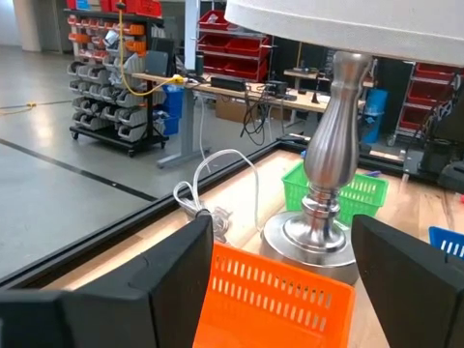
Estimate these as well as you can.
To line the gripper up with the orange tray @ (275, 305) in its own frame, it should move 0.007 m right and 0.161 m down.
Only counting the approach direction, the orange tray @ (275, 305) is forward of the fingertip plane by 0.141 m.
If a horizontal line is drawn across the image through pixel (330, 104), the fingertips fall below it.
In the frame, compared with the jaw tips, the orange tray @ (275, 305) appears lower.
